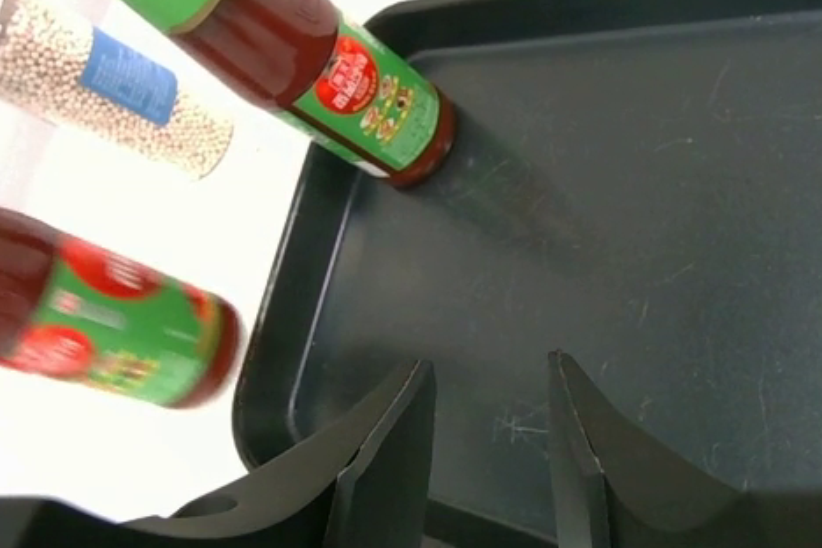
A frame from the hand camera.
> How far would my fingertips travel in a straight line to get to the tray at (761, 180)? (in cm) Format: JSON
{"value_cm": 15.0}
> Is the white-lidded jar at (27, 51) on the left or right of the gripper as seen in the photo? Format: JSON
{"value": "left"}
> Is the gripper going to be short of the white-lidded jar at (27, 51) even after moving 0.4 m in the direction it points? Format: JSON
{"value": false}
